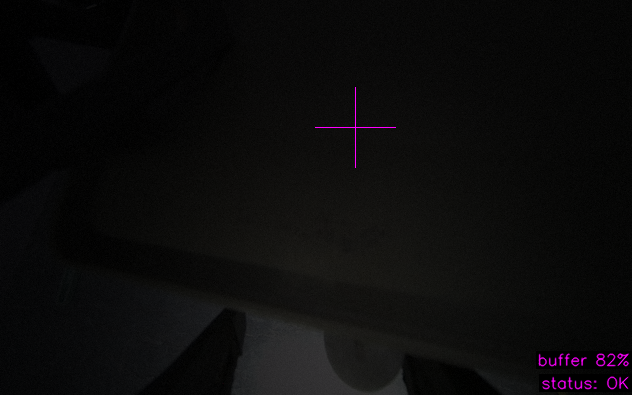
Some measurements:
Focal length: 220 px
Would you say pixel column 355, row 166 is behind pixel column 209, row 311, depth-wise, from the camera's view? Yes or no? no
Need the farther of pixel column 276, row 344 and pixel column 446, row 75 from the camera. pixel column 276, row 344
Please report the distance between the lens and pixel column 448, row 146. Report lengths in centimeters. 6.3cm
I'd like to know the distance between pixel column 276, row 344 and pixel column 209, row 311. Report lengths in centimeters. 9.3cm
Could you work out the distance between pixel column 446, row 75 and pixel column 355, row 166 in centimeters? 3.9cm
